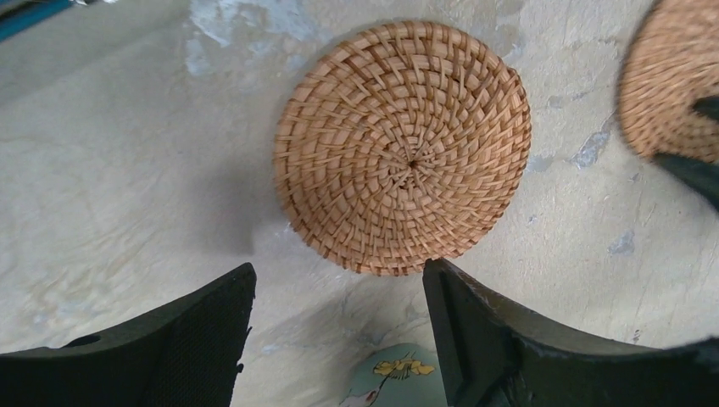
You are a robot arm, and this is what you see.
Q1. Let me know the depth of the spot at pixel (697, 177).
1. 12.0in
2. 6.0in
3. 4.2in
4. 8.4in
A1. 2. 6.0in

Q2. So how far away from us is the spot at pixel (640, 138) in this picture?
1. 4.0in
2. 6.5in
A2. 2. 6.5in

Q3. Pick the farther one: the spot at pixel (7, 225) or the spot at pixel (548, 239).
1. the spot at pixel (7, 225)
2. the spot at pixel (548, 239)
A3. 2. the spot at pixel (548, 239)

Q4. Which one is more in the foreground, the spot at pixel (638, 292) or the spot at pixel (299, 18)?
1. the spot at pixel (638, 292)
2. the spot at pixel (299, 18)
A4. 2. the spot at pixel (299, 18)

Q5. Tell me the distance from the viewpoint to the spot at pixel (164, 162).
1. 2.9in
2. 5.2in
A5. 2. 5.2in

Q6. If you measured straight from the spot at pixel (548, 239) to the spot at pixel (299, 18) with a ruler, what would you get?
1. 6.1in
2. 2.8in
A6. 1. 6.1in

